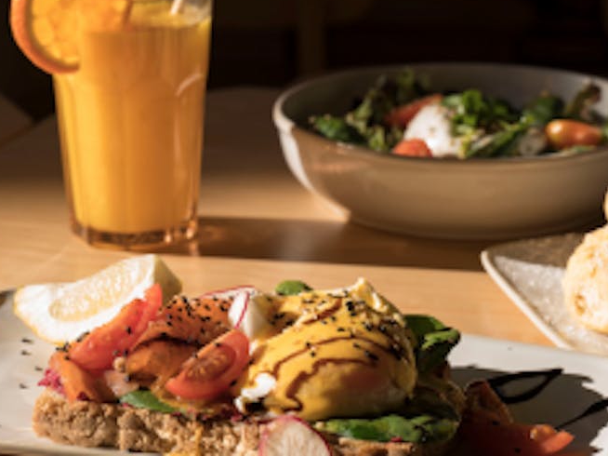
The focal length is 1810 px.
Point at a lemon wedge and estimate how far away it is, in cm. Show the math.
Pixel: (90, 297)
Opposite edges: (21, 319), (172, 273)
Apparent size = √((172 − 21)² + (319 − 273)²) = 158 px
Physical size ≈ 6.8 cm
Distance = focal length × physical size ÷ apparent size = 1810 × 6.8 ÷ 158 = 77.9 cm
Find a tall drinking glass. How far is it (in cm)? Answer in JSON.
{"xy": [137, 112], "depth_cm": 91.1}
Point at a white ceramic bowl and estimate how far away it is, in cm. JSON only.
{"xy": [459, 180], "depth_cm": 90.1}
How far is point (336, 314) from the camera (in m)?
0.697
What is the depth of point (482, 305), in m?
0.849
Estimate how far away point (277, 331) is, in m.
0.701
